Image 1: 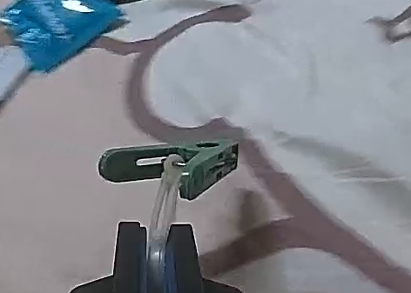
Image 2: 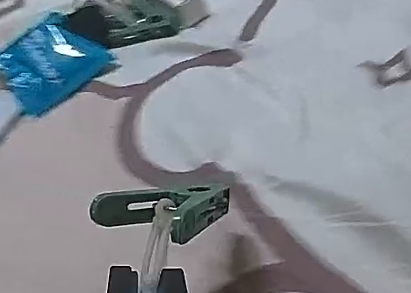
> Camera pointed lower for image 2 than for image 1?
no
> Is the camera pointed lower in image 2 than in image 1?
no
